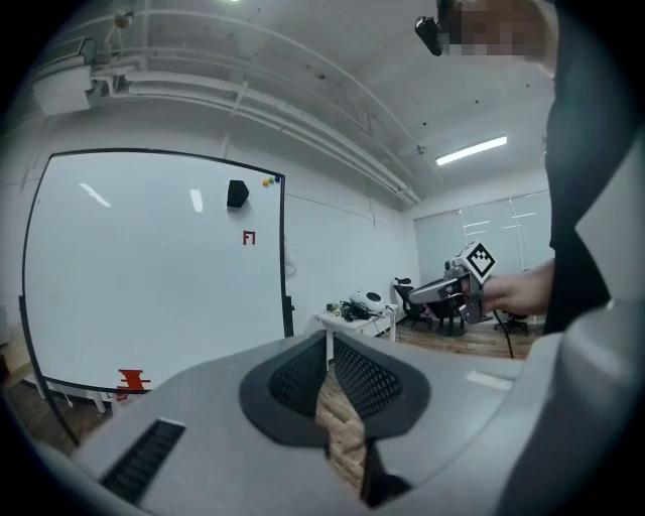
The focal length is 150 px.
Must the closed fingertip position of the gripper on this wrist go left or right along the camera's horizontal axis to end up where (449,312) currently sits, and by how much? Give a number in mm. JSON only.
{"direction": "right", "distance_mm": 276}

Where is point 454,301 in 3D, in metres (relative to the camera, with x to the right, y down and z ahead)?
(0.281, 0.097, 0.267)

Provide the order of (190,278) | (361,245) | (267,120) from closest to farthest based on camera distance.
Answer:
(190,278) → (267,120) → (361,245)

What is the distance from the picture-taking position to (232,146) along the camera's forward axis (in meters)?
1.345

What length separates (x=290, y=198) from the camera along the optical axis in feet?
5.784

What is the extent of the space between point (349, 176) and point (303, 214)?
133.7 cm

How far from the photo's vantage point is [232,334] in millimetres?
479

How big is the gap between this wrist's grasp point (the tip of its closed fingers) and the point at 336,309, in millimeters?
1587

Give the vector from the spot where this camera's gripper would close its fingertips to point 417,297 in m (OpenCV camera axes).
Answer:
(0.181, 0.029, 0.168)

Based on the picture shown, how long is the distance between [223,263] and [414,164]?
386.4 cm

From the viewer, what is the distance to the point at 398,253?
10.610ft

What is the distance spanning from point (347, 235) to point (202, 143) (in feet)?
7.152

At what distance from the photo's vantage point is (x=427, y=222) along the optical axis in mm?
3197

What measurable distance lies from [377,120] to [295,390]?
3297mm

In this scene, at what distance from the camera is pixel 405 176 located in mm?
3017

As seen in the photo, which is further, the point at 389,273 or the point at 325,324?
the point at 389,273

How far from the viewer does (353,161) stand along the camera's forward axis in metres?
1.911

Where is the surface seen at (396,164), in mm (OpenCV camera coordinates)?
(1499, -1949, 2738)

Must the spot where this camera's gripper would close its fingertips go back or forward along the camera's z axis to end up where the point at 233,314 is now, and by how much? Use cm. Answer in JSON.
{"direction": "forward", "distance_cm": 38.3}

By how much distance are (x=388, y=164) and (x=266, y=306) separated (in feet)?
11.162

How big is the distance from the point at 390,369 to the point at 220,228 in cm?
62.6

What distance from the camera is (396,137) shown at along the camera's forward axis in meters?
2.376

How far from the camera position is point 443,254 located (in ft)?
9.541

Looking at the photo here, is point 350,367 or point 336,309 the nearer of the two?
point 350,367

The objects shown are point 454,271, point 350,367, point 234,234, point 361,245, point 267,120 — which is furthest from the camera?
point 361,245

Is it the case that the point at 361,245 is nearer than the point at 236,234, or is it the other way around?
the point at 236,234

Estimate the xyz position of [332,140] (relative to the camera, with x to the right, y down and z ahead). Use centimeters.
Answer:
(8.6, -145.2, 161.6)
